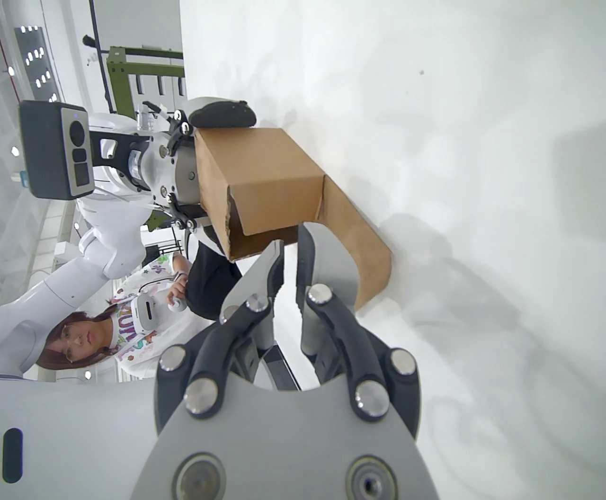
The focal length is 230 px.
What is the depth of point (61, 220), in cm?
467.2
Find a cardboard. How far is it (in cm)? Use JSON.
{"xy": [259, 184], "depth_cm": 15.4}
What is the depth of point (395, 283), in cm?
14.9
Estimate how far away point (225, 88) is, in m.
0.315
